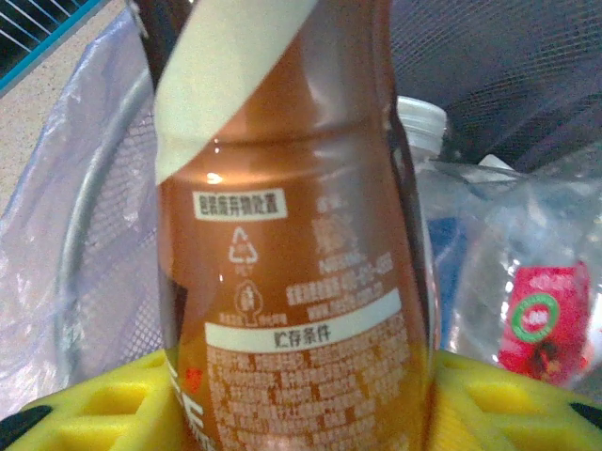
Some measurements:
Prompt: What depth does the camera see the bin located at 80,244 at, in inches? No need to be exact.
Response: 5 in

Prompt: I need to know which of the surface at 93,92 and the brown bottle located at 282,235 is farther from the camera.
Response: the surface at 93,92

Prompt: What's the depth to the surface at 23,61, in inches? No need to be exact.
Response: 19 in

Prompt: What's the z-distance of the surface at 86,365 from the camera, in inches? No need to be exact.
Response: 5 in

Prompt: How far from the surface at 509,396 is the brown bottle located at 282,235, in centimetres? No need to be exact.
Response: 6 cm

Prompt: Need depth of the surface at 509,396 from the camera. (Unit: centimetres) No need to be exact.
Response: 7 cm

